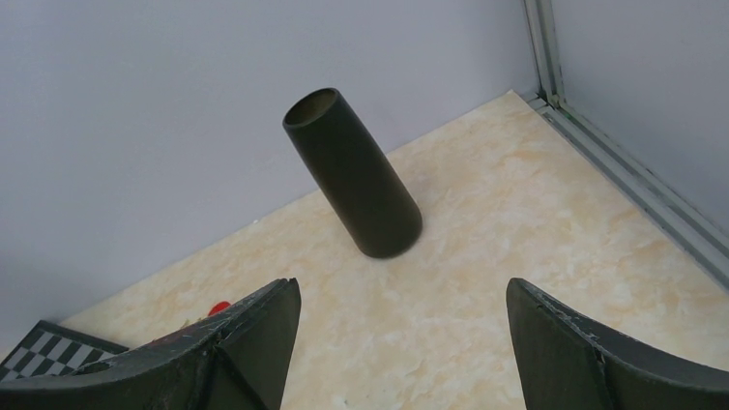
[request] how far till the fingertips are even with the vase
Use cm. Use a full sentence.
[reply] Counting only the direction the gripper points, the vase is ahead of the jaw tips by 26.5 cm.
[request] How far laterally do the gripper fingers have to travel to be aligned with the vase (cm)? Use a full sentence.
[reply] Laterally, the vase lies away from the gripper tips by 4.9 cm to the left.
